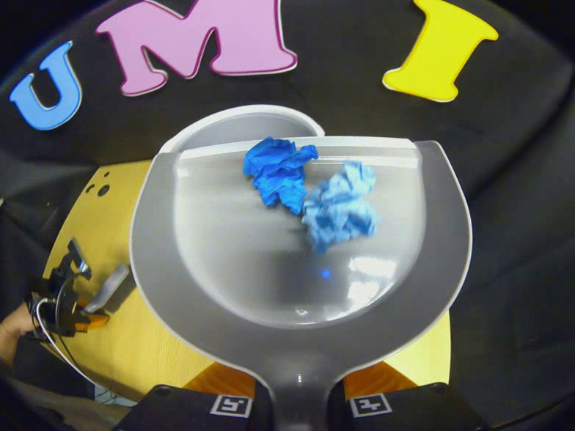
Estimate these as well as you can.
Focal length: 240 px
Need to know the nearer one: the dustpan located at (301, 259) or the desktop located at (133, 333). the dustpan
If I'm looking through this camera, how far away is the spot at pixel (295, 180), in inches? approximately 5.8 in
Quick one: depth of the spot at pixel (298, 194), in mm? approximately 146 mm
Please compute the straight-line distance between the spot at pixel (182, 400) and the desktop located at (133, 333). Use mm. approximately 433 mm
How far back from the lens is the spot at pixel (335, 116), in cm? approximately 43.3 cm
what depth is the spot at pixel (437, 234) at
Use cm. approximately 12.5 cm
